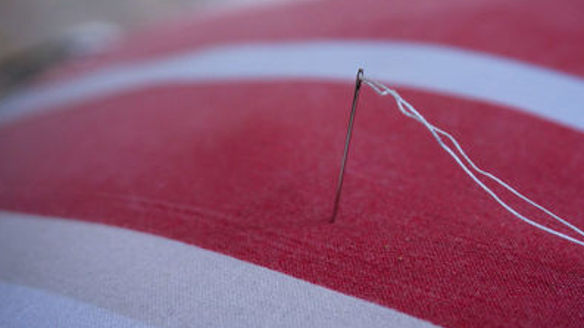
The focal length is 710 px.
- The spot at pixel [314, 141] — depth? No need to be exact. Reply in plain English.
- Maybe 16 cm.
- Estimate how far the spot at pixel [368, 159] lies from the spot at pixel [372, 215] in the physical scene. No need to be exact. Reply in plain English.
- About 2 cm, straight-line.
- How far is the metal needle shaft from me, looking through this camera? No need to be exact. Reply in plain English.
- I'd say 14 cm.
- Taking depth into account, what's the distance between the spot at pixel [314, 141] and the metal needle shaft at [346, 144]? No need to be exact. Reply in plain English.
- Close to 3 cm.
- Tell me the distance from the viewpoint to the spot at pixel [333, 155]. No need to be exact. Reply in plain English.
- It's roughly 16 cm from the lens.
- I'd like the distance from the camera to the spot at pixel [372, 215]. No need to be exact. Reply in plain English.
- It's about 14 cm away.
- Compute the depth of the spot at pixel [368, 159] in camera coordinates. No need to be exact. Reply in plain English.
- About 16 cm.
